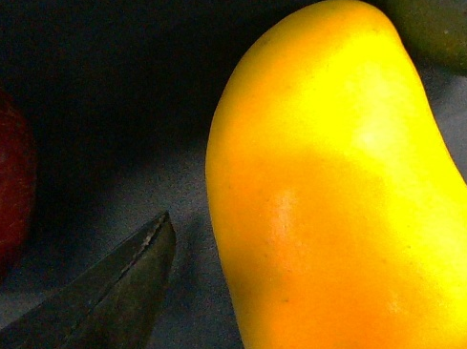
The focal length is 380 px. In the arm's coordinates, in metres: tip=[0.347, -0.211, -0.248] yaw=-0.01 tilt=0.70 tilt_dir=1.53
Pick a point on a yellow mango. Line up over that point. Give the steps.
Yellow mango: pixel (348, 208)
Where the gripper would land: (320, 221)
Offset right in the picture ≈ 0.002 m
Offset up in the picture ≈ 0.003 m
Picture right, in the arm's axes = (cos(yaw), sin(yaw)) = (cos(-0.01), sin(-0.01)) = (1.000, -0.010)
Picture up, in the arm's axes = (-sin(yaw), cos(yaw)) = (0.010, 1.000)
Move = offset right · picture right + offset up · picture up = 0.002 · (1.000, -0.010) + 0.003 · (0.010, 1.000) = (0.002, 0.003) m
New position = tip + move = (0.347, -0.211) + (0.002, 0.003) = (0.349, -0.208) m
Length of the move = √(0.002² + 0.003²) = 0.004 m
Lined up before the move (within 0.02 m)? 0.004 < 0.02, so yes
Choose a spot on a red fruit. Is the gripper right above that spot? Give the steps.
Red fruit: pixel (4, 179)
Where the gripper would land: (320, 221)
Offset right in the picture ≈ -0.074 m
Offset up in the picture ≈ 0.008 m
Picture right, in the arm's axes = (cos(yaw), sin(yaw)) = (cos(-0.01), sin(-0.01)) = (1.000, -0.010)
Picture up, in the arm's axes = (-sin(yaw), cos(yaw)) = (0.010, 1.000)
Move = offset right · picture right + offset up · picture up = -0.074 · (1.000, -0.010) + 0.008 · (0.010, 1.000) = (-0.074, 0.009) m
New position = tip + move = (0.347, -0.211) + (-0.074, 0.009) = (0.273, -0.202) m
Length of the move = √((-0.074)² + 0.009²) = 0.075 m
Lined up (within 0.02 m)? 0.075 ≥ 0.02, so no
